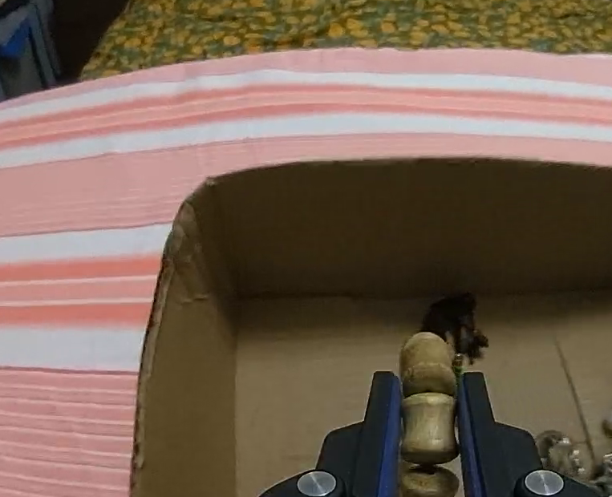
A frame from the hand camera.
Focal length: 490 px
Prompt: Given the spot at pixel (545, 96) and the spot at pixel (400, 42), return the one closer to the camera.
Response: The spot at pixel (545, 96), I think.

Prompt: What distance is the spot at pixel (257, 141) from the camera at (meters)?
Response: Looks like 0.375 meters.

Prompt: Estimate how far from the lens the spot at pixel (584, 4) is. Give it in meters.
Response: Somewhere near 1.442 meters.

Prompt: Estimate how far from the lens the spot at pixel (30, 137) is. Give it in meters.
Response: I'd say 0.408 meters.

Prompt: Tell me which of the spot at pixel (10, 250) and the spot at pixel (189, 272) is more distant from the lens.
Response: The farther one is the spot at pixel (10, 250).

